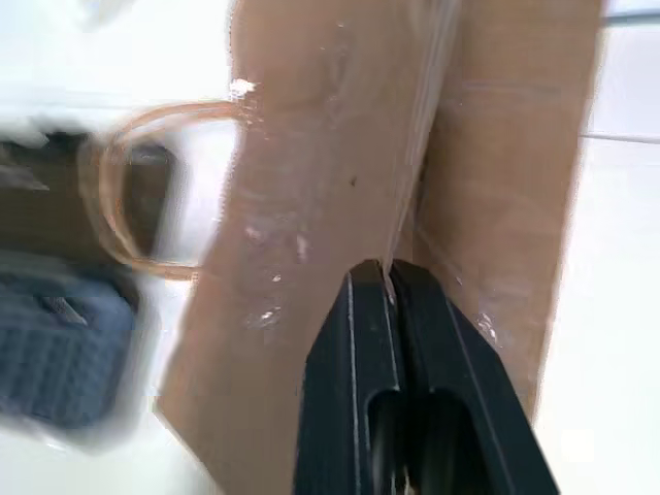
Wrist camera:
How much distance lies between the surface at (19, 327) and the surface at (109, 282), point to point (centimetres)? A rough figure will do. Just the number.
6
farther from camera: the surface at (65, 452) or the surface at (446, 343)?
surface at (65, 452)
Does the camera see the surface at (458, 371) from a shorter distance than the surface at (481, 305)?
yes
